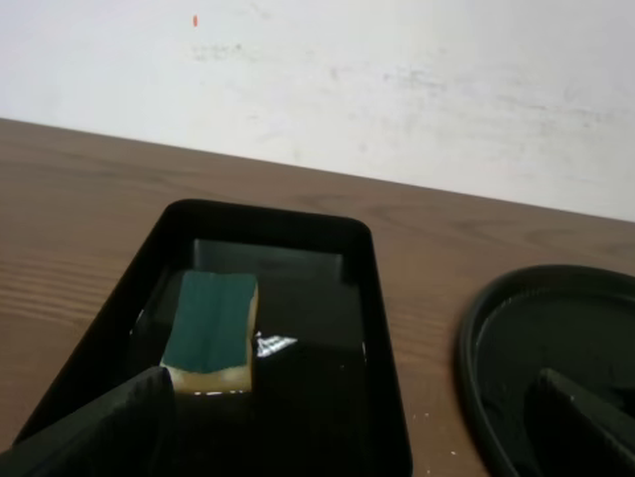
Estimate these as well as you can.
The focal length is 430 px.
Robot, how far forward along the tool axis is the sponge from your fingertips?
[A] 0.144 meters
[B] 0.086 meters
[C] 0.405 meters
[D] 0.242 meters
[A] 0.144 meters
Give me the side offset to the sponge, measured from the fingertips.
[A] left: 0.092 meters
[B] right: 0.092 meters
[A] left: 0.092 meters
